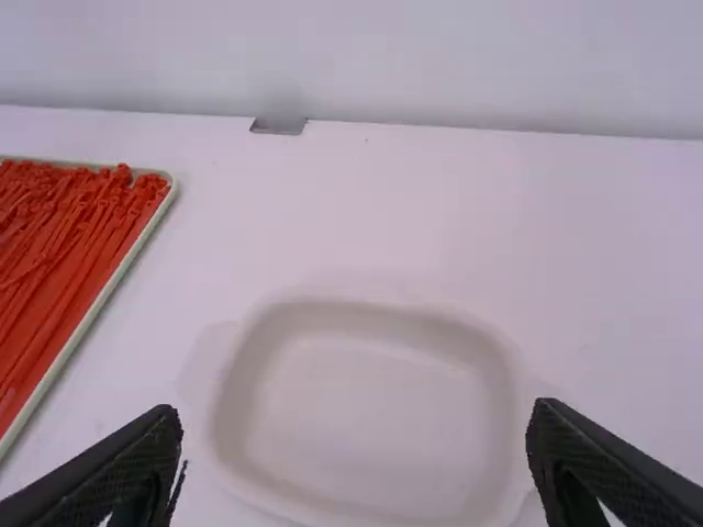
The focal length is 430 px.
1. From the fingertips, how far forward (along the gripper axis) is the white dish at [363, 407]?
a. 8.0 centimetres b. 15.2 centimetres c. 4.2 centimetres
b
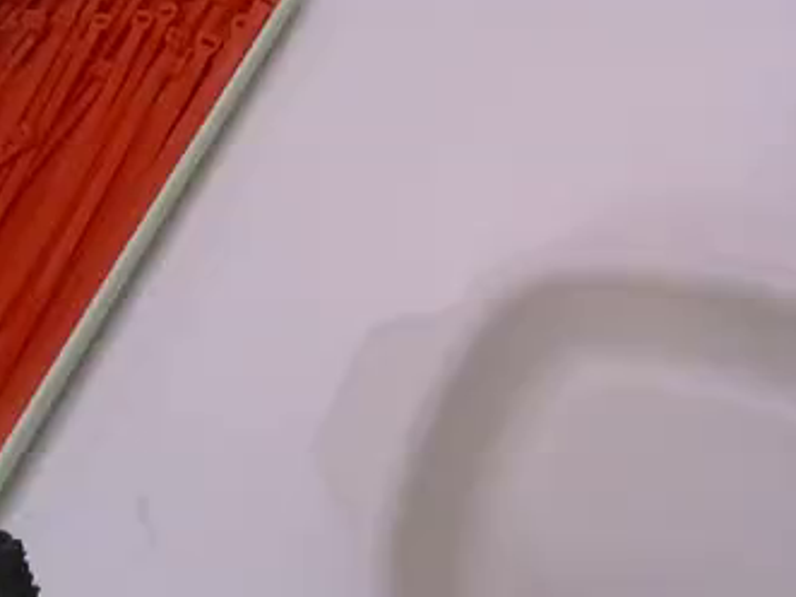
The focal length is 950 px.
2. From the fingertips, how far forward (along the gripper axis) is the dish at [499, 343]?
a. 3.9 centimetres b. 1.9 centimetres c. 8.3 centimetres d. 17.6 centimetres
d
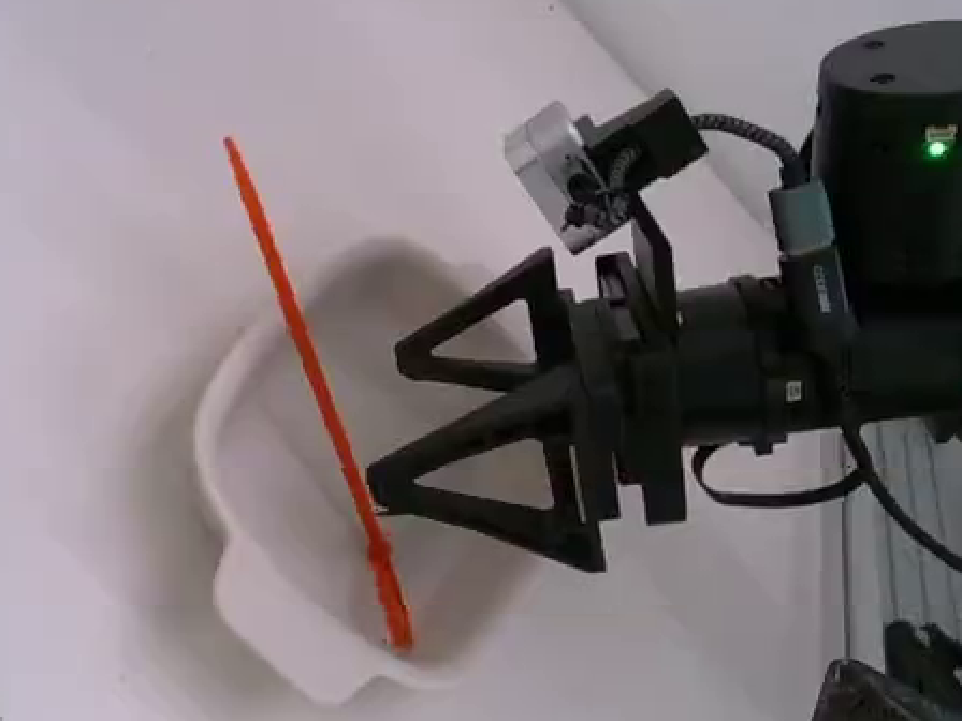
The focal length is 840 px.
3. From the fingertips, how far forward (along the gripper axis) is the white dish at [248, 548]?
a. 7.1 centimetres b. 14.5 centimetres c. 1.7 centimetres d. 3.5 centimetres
b
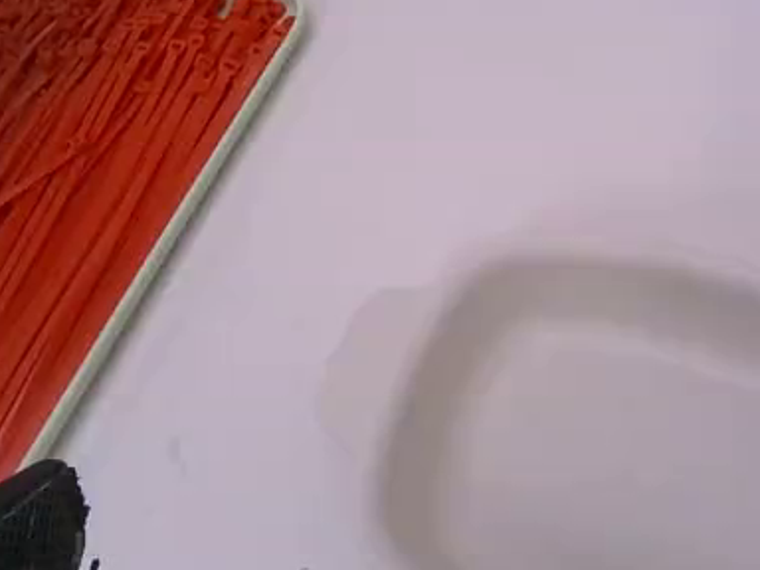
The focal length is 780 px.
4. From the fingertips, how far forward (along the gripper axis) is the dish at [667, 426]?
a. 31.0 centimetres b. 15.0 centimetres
b
